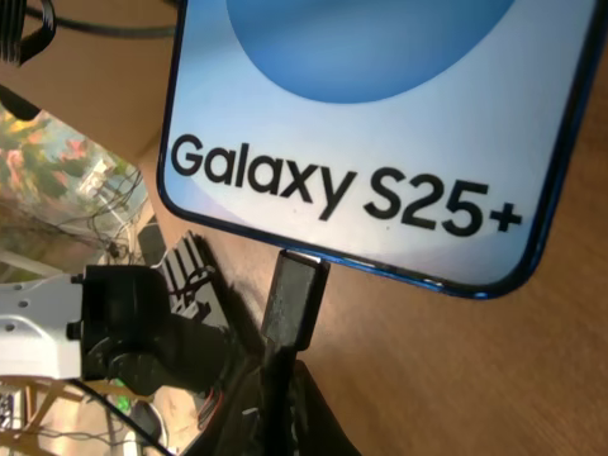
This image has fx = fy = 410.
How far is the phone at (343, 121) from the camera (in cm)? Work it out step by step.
True size ≈ 7.5 cm
Edge pixels: (167, 97), (569, 153)
Size in the image = √((569 - 167)² + (153 - 97)²) = 406 px
Distance from the camera = focal length × true size / size in the image = 410 × 7.5 / 406 = 7.6 cm
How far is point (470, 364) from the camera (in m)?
0.280
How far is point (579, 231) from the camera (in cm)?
27.2
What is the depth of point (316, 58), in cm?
7.4
